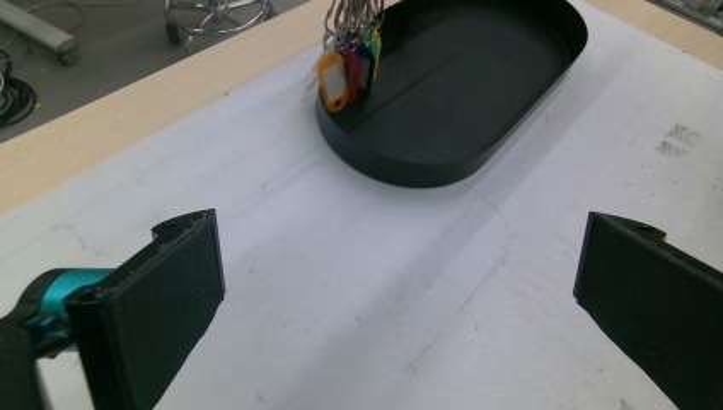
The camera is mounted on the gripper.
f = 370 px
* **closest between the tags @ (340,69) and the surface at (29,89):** The tags @ (340,69)
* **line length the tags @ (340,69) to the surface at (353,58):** 0.5 in
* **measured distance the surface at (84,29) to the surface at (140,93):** 50.9 in
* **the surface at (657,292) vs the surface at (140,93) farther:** The surface at (140,93)
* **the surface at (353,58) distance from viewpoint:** 10.5 in
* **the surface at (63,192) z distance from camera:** 9.6 in
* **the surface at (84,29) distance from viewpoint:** 49.1 in
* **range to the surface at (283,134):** 11.2 in
